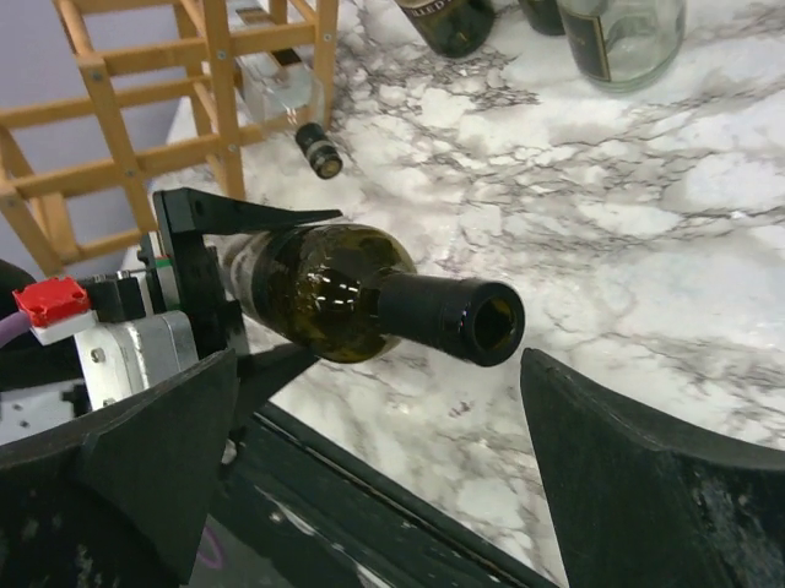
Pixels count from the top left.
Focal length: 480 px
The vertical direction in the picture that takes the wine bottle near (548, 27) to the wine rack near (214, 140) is down.
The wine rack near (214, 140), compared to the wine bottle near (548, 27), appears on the left side in the image.
